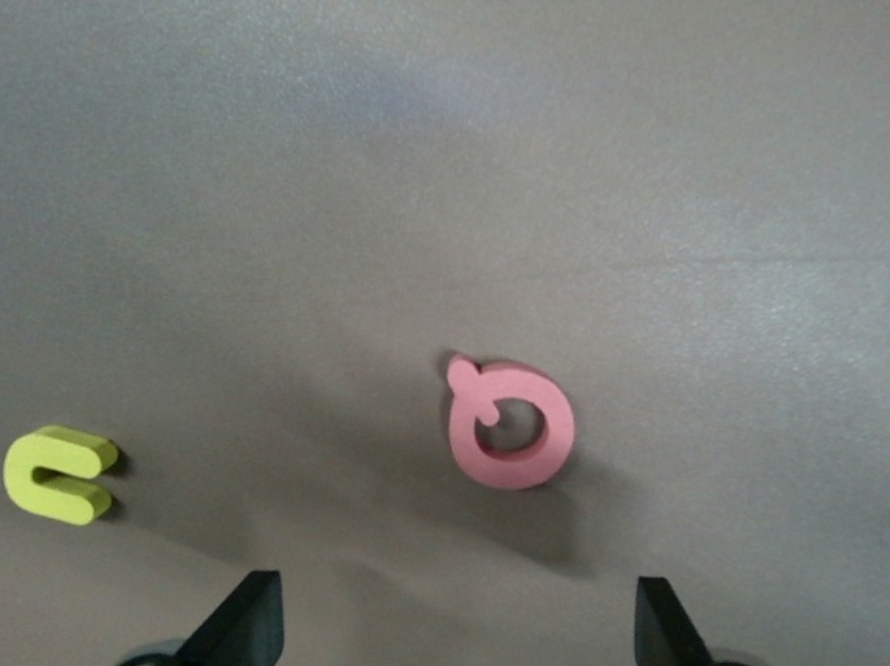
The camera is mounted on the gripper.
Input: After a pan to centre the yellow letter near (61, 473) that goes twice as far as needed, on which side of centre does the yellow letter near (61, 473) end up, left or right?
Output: right
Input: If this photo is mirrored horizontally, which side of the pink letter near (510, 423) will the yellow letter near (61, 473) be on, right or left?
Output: right
